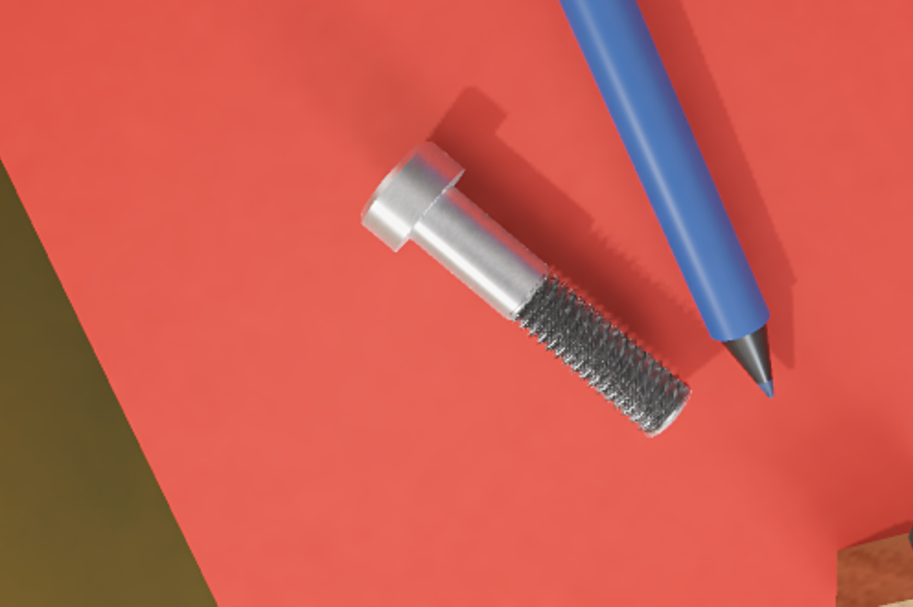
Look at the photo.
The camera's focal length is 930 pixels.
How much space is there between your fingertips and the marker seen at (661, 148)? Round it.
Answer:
10 centimeters
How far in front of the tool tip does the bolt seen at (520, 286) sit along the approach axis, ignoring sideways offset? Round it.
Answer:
9 centimeters
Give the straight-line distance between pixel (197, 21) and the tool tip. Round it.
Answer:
16 centimeters
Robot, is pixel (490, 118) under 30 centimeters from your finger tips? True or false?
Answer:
true
